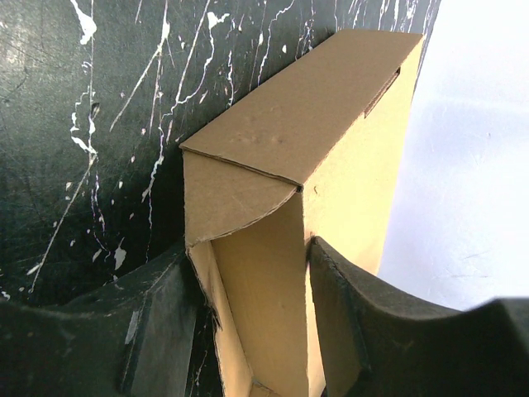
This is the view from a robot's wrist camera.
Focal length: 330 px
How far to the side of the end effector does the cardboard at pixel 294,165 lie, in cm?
right by 1.5 cm

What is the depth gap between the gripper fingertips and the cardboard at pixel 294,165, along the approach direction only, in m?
0.006 m

